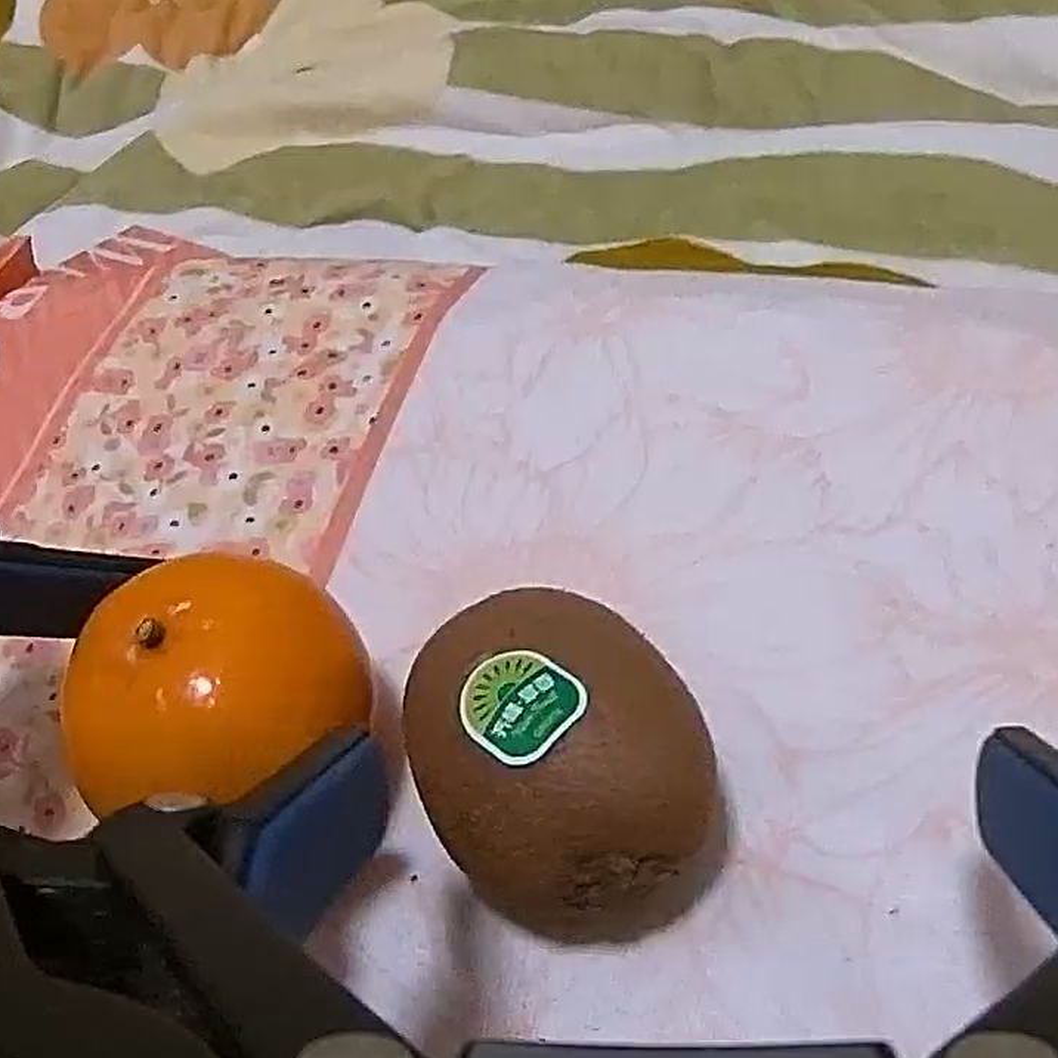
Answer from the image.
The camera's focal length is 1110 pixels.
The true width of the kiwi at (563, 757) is 0.048 m.
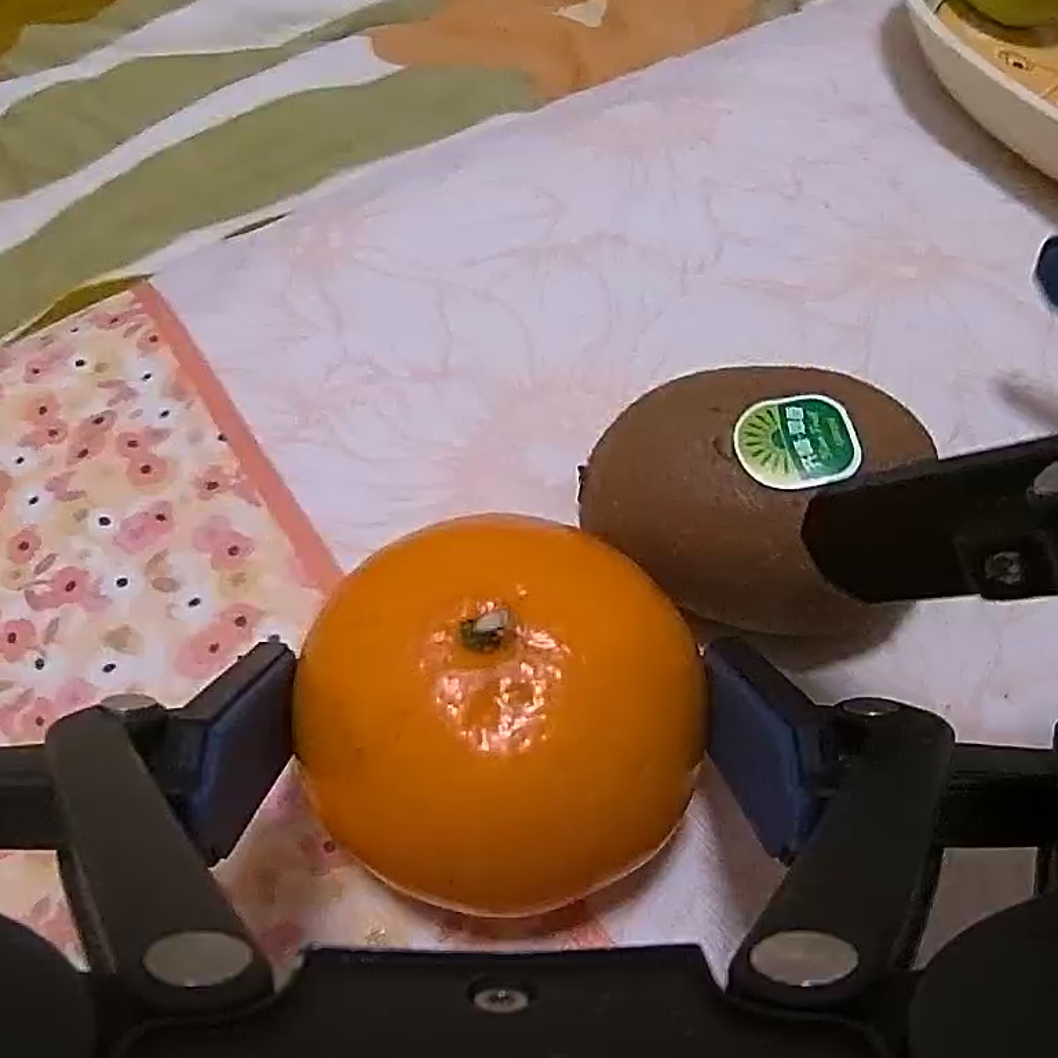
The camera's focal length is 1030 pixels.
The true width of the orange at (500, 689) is 0.056 m.
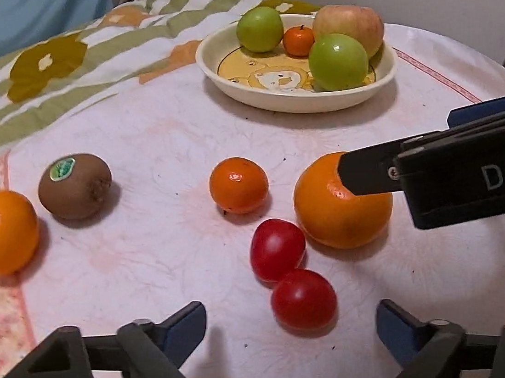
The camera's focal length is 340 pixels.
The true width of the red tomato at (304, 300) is 0.033 m.
